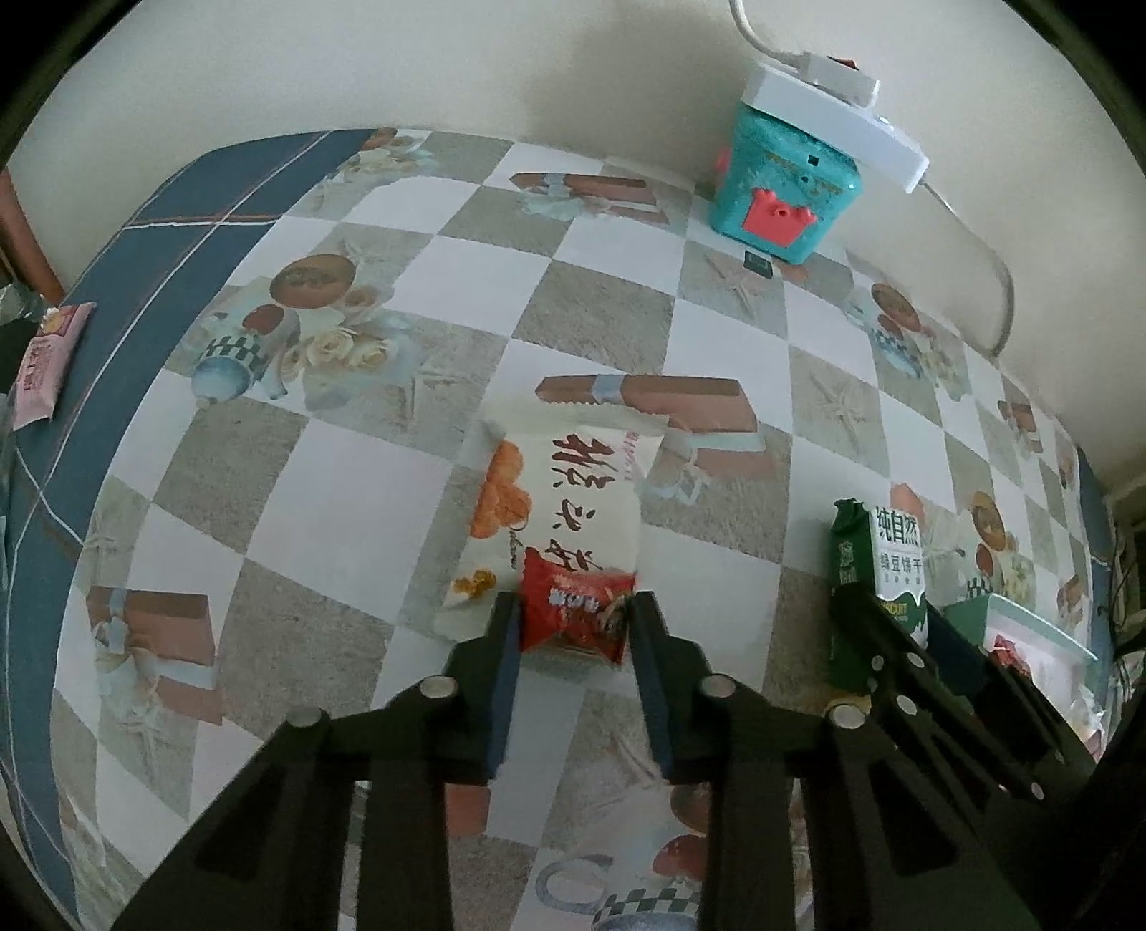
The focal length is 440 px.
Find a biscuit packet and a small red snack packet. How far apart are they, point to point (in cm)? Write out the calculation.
Biscuit packet: pixel (566, 470), depth ~ 14.0 cm
Small red snack packet: pixel (571, 606), depth ~ 12.0 cm
Offset in the image plane ~ 3.9 cm
Depth offset = 14.0 - 12.0 = 2.0 cm
Total distance = sqrt(offset in the image plane**2 + depth offset**2) = sqrt(3.9**2 + 2.0**2) = 4.4 cm
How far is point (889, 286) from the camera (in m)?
0.26
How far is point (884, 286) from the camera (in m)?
0.26
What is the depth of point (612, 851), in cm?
11.4
